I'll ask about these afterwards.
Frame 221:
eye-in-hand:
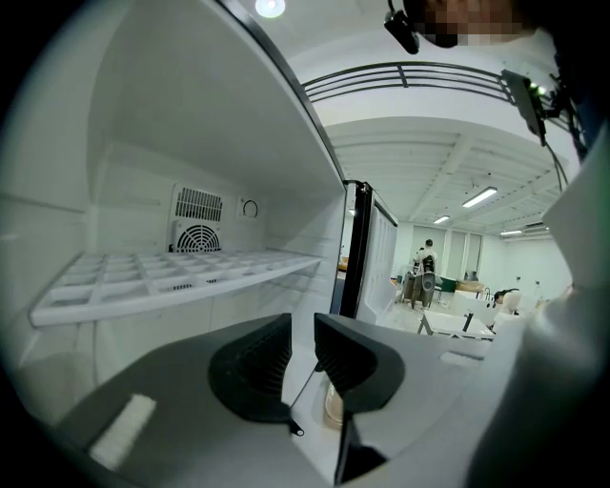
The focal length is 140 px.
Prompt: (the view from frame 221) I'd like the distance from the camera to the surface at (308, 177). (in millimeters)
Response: 234 millimetres

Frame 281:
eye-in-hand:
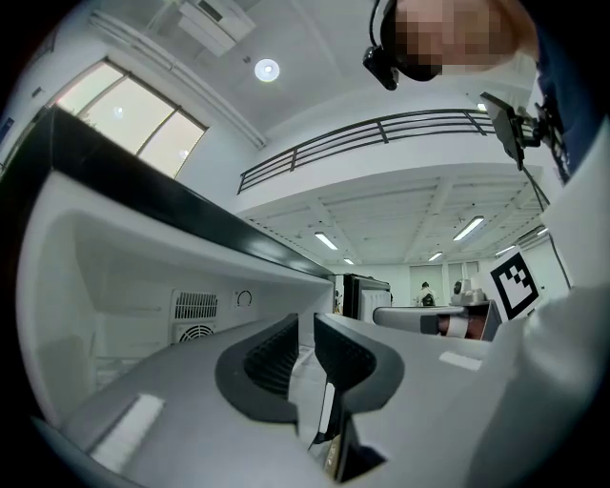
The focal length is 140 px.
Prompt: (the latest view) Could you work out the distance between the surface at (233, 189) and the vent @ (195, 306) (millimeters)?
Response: 3376 millimetres

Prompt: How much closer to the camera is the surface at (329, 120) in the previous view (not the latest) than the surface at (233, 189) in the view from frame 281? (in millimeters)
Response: 1617 millimetres

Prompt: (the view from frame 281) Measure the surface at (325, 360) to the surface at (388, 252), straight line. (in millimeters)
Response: 4955 millimetres

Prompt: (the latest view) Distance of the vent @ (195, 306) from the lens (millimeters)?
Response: 217 millimetres

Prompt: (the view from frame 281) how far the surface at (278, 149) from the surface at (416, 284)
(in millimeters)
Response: 6553 millimetres

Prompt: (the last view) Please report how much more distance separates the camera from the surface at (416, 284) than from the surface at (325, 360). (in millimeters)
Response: 4691 millimetres

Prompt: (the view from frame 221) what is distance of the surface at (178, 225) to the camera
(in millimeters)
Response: 184 millimetres

